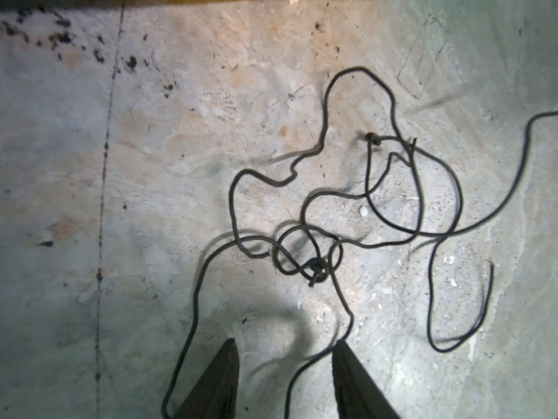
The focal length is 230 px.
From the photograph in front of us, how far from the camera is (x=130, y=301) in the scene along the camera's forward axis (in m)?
0.088

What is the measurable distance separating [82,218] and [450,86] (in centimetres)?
20.4

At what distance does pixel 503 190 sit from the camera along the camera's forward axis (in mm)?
155

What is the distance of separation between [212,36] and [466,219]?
0.553ft

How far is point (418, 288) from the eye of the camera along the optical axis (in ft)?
0.418

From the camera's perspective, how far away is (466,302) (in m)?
0.137

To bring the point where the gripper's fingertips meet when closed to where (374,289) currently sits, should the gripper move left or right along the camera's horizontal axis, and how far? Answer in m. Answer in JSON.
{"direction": "right", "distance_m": 0.048}

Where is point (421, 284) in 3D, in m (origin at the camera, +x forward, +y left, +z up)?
(0.128, -0.079, -0.039)

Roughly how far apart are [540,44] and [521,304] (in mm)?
185

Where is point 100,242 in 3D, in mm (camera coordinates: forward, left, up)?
(87, 65, -11)

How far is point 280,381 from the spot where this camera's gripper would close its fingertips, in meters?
0.019

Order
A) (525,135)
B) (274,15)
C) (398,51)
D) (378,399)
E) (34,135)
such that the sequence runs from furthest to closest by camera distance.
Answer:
(525,135), (398,51), (274,15), (34,135), (378,399)

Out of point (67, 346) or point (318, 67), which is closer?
point (67, 346)

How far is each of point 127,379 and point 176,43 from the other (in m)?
0.125

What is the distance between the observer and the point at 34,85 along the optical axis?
0.086 metres

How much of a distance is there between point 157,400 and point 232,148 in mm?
97

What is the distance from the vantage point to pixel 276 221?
10.7 centimetres

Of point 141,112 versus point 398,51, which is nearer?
point 141,112

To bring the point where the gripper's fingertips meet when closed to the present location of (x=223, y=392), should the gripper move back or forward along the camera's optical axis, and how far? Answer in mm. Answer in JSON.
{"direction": "back", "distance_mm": 24}

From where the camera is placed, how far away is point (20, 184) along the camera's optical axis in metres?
0.082

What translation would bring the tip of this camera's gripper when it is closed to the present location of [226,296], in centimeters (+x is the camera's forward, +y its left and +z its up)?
(0.5, 2.3, 1.9)

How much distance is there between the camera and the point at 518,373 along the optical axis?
0.145 m

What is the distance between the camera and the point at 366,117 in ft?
0.416

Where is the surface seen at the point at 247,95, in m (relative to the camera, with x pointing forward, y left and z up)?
(0.108, 0.014, 0.048)

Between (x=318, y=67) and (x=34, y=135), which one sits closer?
(x=34, y=135)

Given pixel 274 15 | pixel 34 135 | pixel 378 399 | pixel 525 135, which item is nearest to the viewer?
pixel 378 399
